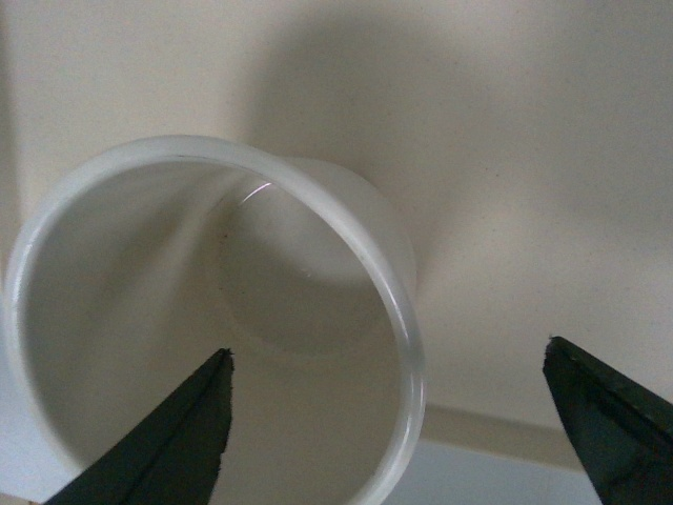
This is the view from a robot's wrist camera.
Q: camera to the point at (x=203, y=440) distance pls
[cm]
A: 8.4 cm
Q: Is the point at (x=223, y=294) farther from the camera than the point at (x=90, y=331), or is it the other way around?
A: The point at (x=223, y=294)
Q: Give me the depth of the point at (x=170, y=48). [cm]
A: 15.8 cm
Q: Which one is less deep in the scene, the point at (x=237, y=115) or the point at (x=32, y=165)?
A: The point at (x=237, y=115)
